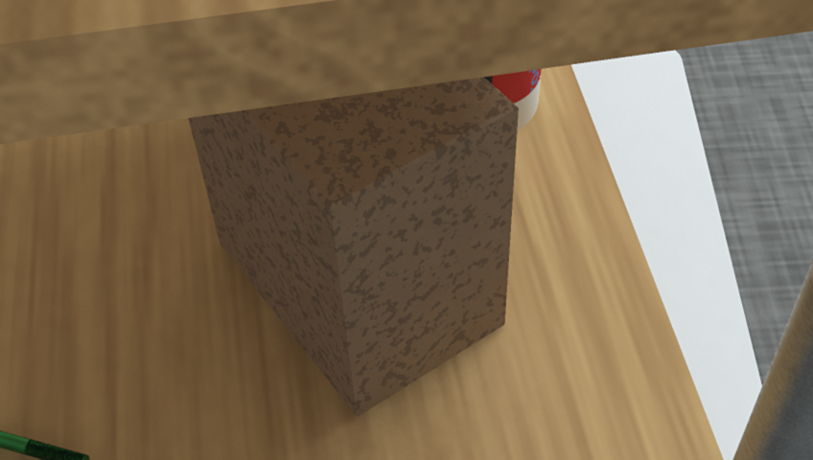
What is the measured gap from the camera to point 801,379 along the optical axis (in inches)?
9.71

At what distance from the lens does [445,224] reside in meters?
0.303

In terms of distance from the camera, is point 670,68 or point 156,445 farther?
point 670,68

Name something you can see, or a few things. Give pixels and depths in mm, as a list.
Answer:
- box [371, 223]: 282 mm

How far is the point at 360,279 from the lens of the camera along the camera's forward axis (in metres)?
0.296

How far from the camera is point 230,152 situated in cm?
32.0

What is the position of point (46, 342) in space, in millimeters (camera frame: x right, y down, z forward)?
(-116, 36, 365)

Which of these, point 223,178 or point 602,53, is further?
point 223,178

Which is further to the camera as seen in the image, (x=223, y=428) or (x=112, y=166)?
(x=112, y=166)

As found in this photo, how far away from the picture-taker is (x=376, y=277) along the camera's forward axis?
0.299 m

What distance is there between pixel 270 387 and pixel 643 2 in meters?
0.218

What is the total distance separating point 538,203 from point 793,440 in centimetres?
15.1

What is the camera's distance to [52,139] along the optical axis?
16.65 inches

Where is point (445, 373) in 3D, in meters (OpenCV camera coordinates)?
(0.012, 0.044, 0.353)

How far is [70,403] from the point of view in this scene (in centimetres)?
35.0

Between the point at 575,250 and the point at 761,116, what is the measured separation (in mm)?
116

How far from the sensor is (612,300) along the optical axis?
14.51 inches

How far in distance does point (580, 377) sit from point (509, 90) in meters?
0.108
